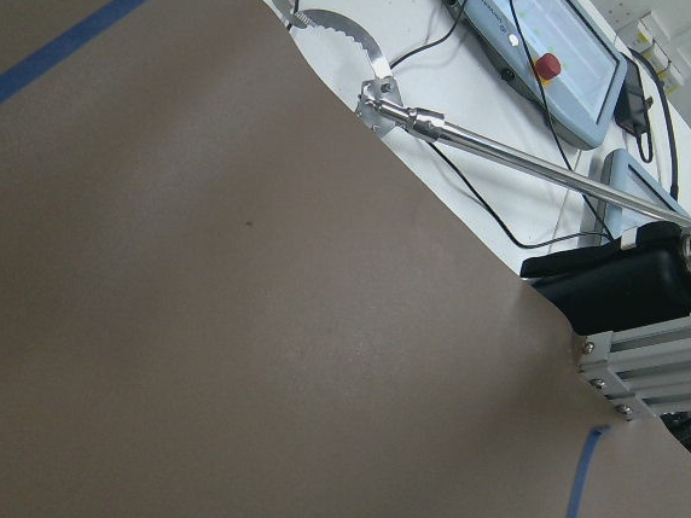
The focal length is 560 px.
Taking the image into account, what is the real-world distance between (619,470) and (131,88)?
15.87 inches

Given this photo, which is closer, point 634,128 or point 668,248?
point 668,248

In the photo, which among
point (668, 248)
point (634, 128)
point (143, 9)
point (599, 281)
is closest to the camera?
point (143, 9)

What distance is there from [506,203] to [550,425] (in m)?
0.29

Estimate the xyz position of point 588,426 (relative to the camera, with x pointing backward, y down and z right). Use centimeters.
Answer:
(-39.5, 11.9, 17.2)

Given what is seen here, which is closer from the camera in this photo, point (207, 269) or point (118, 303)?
point (118, 303)

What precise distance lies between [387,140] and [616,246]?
0.742 feet

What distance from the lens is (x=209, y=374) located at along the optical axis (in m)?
0.26

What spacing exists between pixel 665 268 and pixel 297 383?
262 mm

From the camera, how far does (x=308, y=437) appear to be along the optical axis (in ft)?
0.90

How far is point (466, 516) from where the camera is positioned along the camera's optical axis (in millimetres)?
313

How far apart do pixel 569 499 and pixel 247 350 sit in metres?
0.24

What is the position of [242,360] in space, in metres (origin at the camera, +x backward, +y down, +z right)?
(-0.268, 0.049, -0.049)

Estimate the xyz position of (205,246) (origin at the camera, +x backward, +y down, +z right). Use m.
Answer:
(-0.276, -0.006, -0.069)

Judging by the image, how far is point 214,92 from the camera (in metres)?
0.31

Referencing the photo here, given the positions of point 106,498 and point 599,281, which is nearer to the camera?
point 106,498

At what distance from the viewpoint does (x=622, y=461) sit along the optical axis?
406 millimetres

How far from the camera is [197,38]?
0.31 m

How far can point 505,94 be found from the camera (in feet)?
2.19

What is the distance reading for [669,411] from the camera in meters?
0.39

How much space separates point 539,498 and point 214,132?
29.3cm

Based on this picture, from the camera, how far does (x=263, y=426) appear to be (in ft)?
0.87

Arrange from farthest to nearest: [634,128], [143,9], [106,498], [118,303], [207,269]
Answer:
[634,128] > [143,9] > [207,269] > [118,303] > [106,498]
